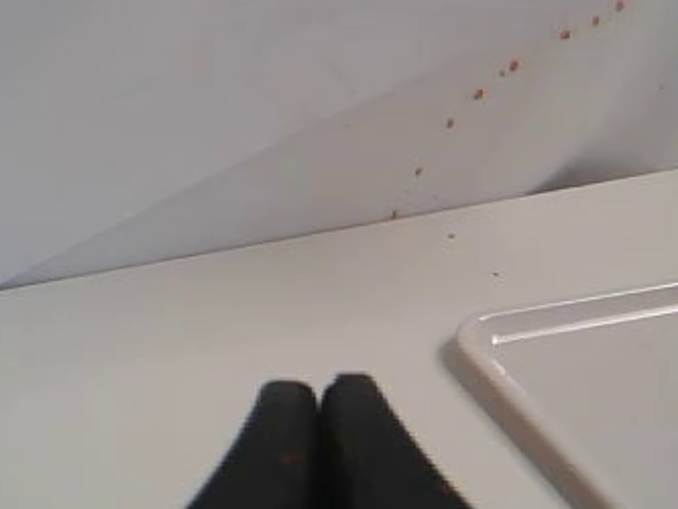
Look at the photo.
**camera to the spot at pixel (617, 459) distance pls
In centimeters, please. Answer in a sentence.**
Measured from the camera, the spot at pixel (617, 459) is 44.4 cm away.

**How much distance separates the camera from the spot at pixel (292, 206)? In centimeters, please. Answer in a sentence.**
From the lens, the spot at pixel (292, 206) is about 59.8 cm away.

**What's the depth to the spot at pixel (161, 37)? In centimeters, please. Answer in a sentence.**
The spot at pixel (161, 37) has a depth from the camera of 48.7 cm.

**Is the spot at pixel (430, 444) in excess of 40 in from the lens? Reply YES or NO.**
NO.

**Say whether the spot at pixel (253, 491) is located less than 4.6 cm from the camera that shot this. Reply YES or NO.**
NO.

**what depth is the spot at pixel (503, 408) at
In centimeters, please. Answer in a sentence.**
The distance from the camera to the spot at pixel (503, 408) is 47.4 cm.

